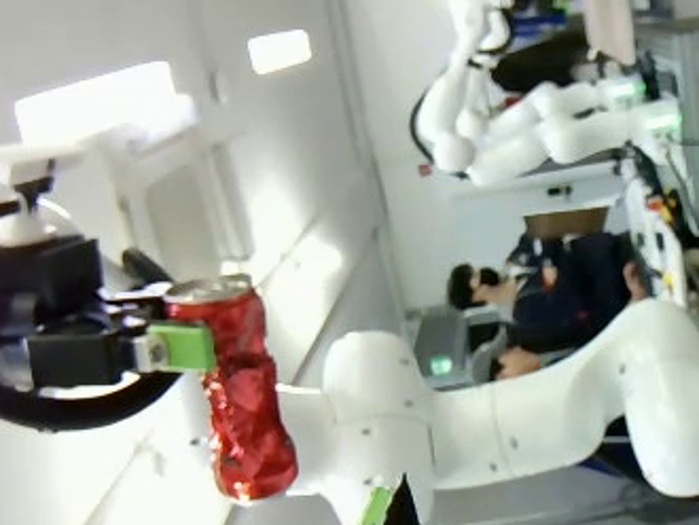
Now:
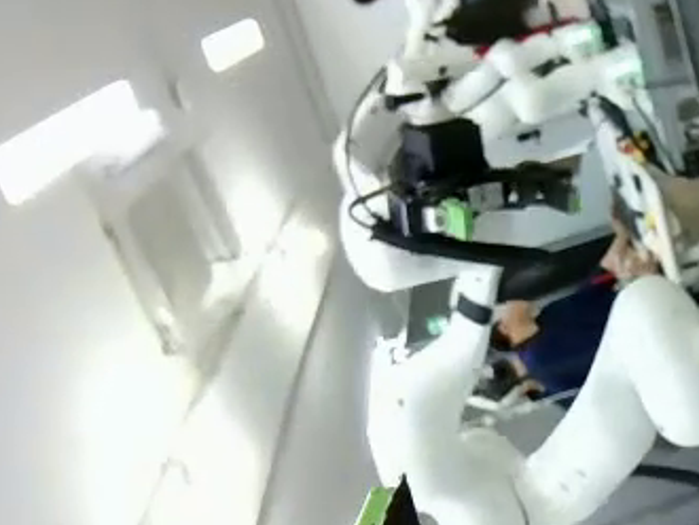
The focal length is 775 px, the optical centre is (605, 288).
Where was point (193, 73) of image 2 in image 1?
[235, 69]
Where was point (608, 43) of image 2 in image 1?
[650, 96]
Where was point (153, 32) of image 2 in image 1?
[202, 21]
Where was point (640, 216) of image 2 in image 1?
[658, 276]
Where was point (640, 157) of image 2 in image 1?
[667, 215]
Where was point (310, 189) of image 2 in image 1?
[333, 206]
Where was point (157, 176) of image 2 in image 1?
[182, 162]
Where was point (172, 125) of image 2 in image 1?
[205, 116]
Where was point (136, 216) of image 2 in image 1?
[154, 197]
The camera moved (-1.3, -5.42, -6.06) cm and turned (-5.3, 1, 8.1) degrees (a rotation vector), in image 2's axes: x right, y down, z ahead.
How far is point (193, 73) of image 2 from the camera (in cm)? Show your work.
In image 1: (235, 69)
Lens distortion: too large to triangulate
Depth ≈ 333.8 cm
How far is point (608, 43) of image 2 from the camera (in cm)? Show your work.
In image 1: (650, 96)
Lens distortion: too large to triangulate
Depth ≈ 241.1 cm
